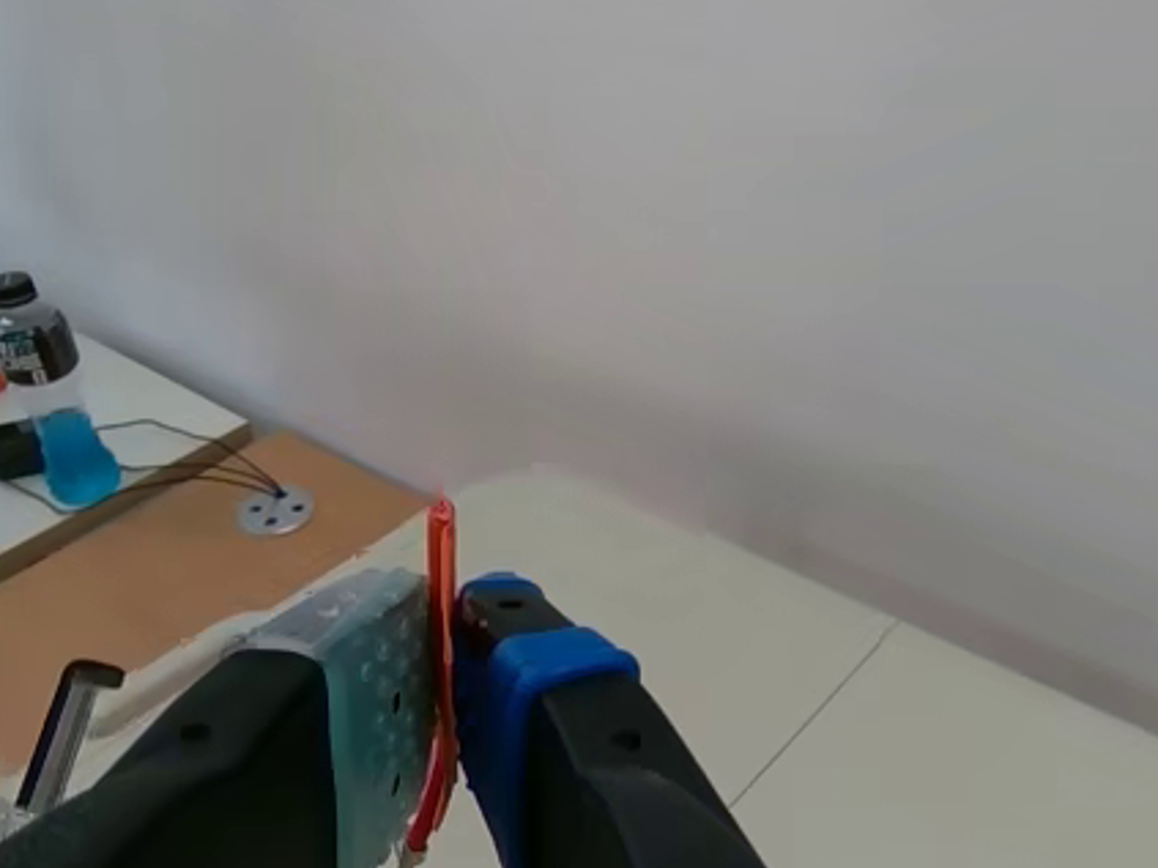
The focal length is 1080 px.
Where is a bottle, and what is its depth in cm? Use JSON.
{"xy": [34, 349], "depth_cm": 94.4}
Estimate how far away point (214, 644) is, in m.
0.59
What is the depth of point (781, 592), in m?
0.59
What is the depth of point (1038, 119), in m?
0.52
